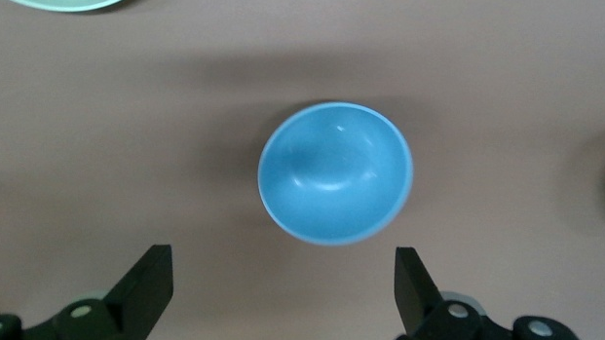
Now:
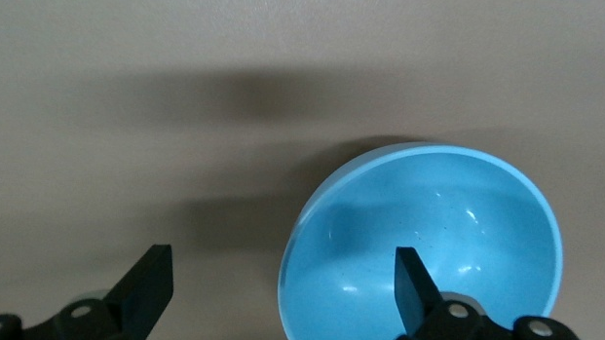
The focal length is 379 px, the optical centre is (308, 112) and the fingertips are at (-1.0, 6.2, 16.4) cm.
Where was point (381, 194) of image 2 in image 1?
[315, 132]
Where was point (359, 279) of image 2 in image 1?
[305, 182]
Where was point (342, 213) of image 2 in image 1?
[293, 143]
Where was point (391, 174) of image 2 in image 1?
[318, 120]
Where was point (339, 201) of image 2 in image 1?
[291, 135]
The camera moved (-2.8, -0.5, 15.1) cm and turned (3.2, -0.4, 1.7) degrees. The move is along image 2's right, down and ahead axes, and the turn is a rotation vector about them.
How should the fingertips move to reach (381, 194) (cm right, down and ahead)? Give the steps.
Same point in image 1: (315, 132)
Lens distortion: small
With the camera's turn undone = (315, 132) rotated by (-3.2, 0.4, -1.7) degrees = (319, 153)
Parallax in x = 319 - 381 = -62 px
Pixels from centre = 319 - 308 = 11 px
Depth = (focal length * move right - pixels from centre * move ahead) / parallax = (379 * (-2.8) - 11 * 15.1) / (-62) = (-1061.2 - 166.1) / (-62) = -1227.3 / (-62) = 19.8 cm
Right of the camera = (x - centre x) * depth / focal length = (381 - 308) * 19.8 / 379 = 3.8 cm
Down from the camera = (y - centre y) * depth / focal length = (194 - 112) * 19.8 / 379 = 4.3 cm
Offset = (right, down, depth) - fingertips = (3.8, 4.3, 19.8) - (-1.0, 6.2, 16.4) = (4.8, -1.9, 3.4) cm
Between the fingers? no
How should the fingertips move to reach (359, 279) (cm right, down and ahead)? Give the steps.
Same point in image 1: (305, 182)
Lens distortion: small
With the camera's turn undone = (305, 182) rotated by (-3.2, 0.4, -1.7) degrees = (310, 204)
Parallax in y = 204 - 279 = -75 px
Pixels from centre = 204 - 112 = 92 px
Depth = (focal length * move down - pixels from centre * move ahead) / parallax = (379 * (-0.5) - 92 * 15.1) / (-75) = (-189.5 - 1389.2) / (-75) = -1578.7 / (-75) = 21.0 cm
Right of the camera = (x - centre x) * depth / focal length = (359 - 308) * 21.0 / 379 = 2.8 cm
Down from the camera = (y - centre y) * depth / focal length = (279 - 112) * 21.0 / 379 = 9.3 cm
Offset = (right, down, depth) - fingertips = (2.8, 9.3, 21.0) - (-1.0, 6.2, 16.4) = (3.8, 3.1, 4.6) cm
Between the fingers? no
